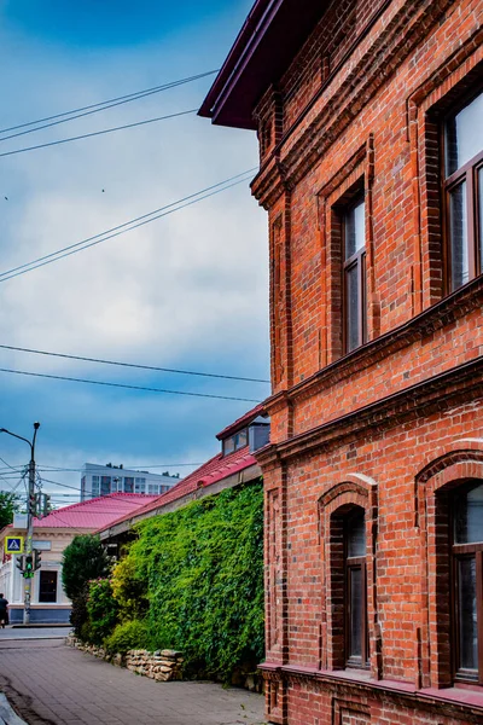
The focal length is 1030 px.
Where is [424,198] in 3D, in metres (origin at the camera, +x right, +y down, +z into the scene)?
(1.70, -1.52, 9.57)

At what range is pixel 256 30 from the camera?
1294 centimetres

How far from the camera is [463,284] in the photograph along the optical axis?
895cm

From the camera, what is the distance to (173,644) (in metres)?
19.1

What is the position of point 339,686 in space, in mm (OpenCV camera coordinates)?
(1038, 3420, 10859)

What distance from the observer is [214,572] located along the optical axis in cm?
1728

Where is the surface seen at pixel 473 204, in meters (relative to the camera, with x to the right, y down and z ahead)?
(2.03, -1.38, 8.98)

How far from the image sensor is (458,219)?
30.7ft

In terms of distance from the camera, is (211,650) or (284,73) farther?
(211,650)

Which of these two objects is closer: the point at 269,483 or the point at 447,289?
the point at 447,289

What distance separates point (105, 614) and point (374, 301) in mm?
15592

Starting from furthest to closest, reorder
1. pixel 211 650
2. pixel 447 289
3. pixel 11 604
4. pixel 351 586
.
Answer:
pixel 11 604
pixel 211 650
pixel 351 586
pixel 447 289

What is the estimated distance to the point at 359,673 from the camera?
10.7 meters

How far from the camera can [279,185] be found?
1371cm

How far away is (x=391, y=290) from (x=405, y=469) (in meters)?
1.78

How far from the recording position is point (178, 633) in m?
18.6

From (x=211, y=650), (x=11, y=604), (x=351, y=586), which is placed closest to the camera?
(x=351, y=586)

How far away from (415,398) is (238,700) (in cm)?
785

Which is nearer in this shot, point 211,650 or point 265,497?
point 265,497

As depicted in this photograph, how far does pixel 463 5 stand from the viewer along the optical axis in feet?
29.5

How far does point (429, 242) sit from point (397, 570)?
10.1ft

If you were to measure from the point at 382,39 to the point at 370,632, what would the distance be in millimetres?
5953

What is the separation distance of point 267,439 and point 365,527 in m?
6.79
